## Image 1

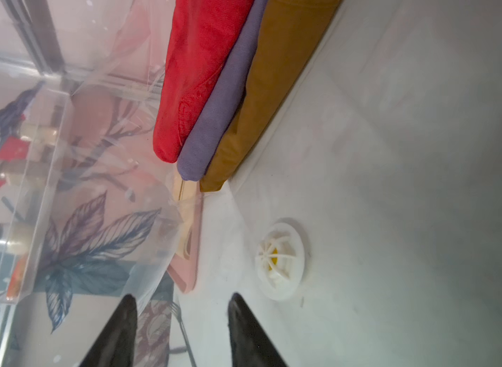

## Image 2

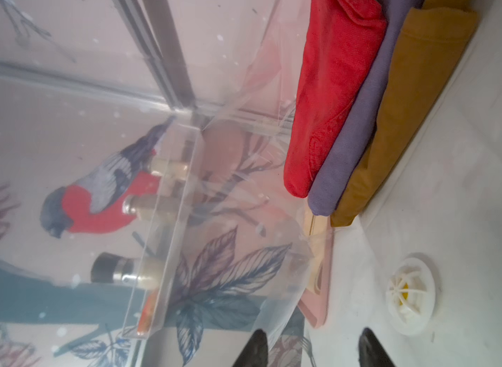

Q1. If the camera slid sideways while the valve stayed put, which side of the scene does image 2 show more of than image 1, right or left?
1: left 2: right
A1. 1

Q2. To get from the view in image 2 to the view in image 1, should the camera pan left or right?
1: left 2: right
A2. 2

